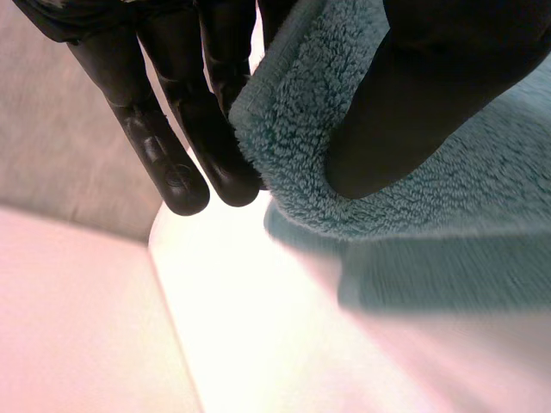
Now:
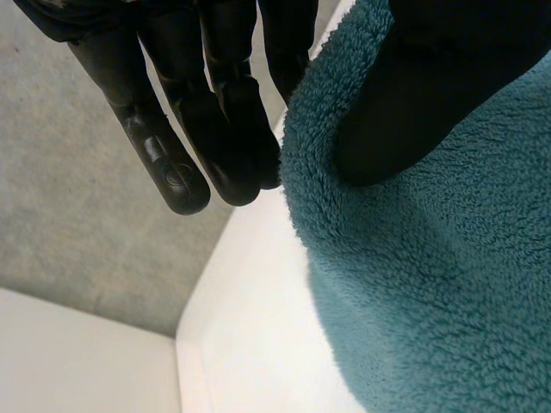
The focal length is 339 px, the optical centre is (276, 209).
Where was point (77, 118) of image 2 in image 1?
[35, 34]
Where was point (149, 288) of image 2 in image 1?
[121, 202]
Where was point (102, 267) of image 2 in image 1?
[76, 182]
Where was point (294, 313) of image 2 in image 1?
[255, 214]
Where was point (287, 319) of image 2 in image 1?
[250, 218]
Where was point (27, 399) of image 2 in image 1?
[40, 285]
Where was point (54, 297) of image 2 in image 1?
[32, 209]
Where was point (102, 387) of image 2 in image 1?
[97, 278]
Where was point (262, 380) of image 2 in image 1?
[231, 262]
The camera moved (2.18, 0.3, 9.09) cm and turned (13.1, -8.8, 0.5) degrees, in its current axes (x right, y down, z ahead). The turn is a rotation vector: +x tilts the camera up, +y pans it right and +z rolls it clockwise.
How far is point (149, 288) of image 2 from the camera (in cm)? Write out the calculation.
Same point in image 1: (121, 202)
Lens distortion: small
With the camera's turn undone = (121, 202) rotated by (-13.1, 8.8, -0.5) degrees = (178, 280)
Disparity in x = 178 − 149 = 29 px
Pixels from centre = 178 − 276 = -98 px
Depth = (focal length × move right − pixels from centre × move ahead) / disparity = (339 × 2.18 − (-98) × 9.09) / 29 = (739.02 − (-890.82)) / 29 = 1629.84 / 29 = 56.2 cm
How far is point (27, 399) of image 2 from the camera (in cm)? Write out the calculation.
Same point in image 1: (40, 285)
Lens distortion: small
With the camera's turn undone = (40, 285) rotated by (-13.1, 8.8, -0.5) degrees = (97, 363)
Disparity in x = 97 − 27 = 70 px
Pixels from centre = 97 − 276 = -179 px
Depth = (focal length × move right − pixels from centre × move ahead) / disparity = (339 × 2.18 − (-179) × 9.09) / 70 = (739.02 − (-1627.11)) / 70 = 2366.13 / 70 = 33.8 cm
